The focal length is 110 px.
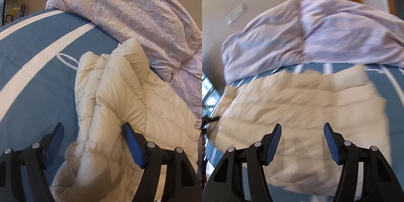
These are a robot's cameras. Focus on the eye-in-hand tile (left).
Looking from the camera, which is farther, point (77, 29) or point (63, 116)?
point (77, 29)

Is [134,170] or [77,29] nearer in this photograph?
[134,170]

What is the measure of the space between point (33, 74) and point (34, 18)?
20.5cm

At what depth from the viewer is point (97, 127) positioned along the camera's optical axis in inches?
3.67

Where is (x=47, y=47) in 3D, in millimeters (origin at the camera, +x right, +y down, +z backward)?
(-101, -102, -164)

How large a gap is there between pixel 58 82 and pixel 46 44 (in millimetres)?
94

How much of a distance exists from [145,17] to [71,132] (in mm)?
412

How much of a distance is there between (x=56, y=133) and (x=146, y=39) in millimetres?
408

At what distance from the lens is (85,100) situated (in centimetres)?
11.3

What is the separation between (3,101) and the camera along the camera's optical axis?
3.69 inches

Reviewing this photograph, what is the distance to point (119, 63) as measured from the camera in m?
0.122

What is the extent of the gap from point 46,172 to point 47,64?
16.2 centimetres

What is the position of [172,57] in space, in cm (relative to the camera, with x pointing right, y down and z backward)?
(31.0, -18.4, -34.9)

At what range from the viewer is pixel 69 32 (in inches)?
8.62

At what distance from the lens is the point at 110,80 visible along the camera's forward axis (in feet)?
0.367

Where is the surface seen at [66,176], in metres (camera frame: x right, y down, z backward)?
(-0.036, 0.083, -0.088)

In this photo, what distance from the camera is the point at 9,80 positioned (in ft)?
0.351

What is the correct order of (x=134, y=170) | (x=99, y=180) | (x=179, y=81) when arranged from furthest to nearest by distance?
(x=179, y=81) → (x=134, y=170) → (x=99, y=180)

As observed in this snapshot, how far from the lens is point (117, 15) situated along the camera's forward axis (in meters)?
0.268

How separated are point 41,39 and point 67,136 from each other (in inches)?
7.52

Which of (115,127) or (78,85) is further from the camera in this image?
(78,85)

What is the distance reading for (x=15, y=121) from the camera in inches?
3.77

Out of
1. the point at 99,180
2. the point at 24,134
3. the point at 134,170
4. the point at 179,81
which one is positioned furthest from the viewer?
the point at 179,81
